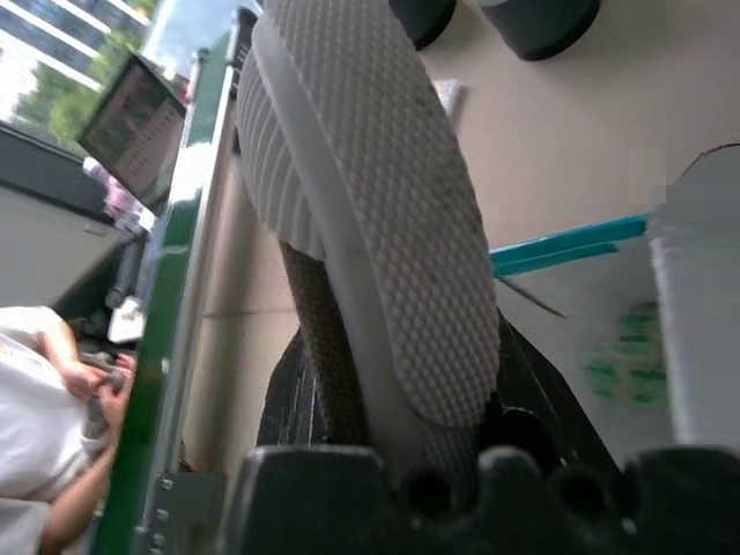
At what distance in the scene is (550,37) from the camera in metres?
0.312

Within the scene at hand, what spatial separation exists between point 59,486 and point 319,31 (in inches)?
42.34

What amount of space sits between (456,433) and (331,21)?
5.9 cm

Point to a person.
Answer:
(46, 382)

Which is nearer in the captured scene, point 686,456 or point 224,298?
point 686,456

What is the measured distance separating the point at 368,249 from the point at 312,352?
0.018 metres

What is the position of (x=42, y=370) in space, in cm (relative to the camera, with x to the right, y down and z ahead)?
(-65.8, 19.0, 91.8)

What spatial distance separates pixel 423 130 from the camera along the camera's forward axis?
6.3 centimetres

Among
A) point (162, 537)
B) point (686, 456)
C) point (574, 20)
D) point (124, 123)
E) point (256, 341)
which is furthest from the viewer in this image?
point (124, 123)

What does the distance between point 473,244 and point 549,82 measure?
1.031 ft

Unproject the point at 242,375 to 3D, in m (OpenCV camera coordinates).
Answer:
(-0.124, 0.099, 0.459)

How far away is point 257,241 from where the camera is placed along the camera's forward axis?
524mm

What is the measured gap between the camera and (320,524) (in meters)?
0.051

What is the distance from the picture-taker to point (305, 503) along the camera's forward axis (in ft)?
0.171

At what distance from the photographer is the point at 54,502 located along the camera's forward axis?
843 mm

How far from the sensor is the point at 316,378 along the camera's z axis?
0.218 ft

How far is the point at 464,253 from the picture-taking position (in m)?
0.062

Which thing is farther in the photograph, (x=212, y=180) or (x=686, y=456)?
(x=212, y=180)
